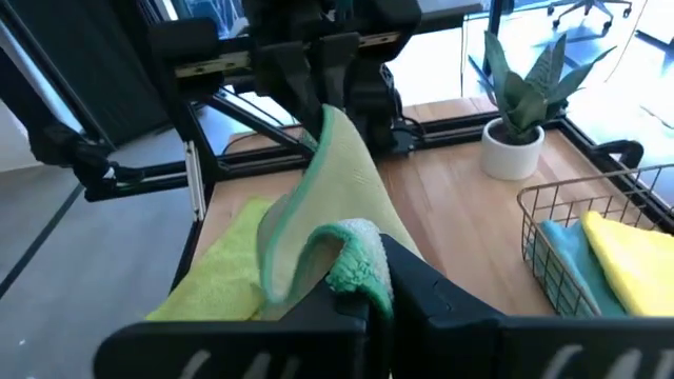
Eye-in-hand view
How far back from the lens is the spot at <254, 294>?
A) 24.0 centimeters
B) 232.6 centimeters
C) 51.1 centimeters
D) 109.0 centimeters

C) 51.1 centimeters

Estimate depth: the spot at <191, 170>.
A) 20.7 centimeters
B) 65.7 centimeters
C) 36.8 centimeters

B) 65.7 centimeters

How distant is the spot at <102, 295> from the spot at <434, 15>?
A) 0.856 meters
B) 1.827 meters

B) 1.827 meters

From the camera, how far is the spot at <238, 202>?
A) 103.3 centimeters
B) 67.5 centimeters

B) 67.5 centimeters

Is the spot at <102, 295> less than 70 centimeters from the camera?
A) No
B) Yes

A) No

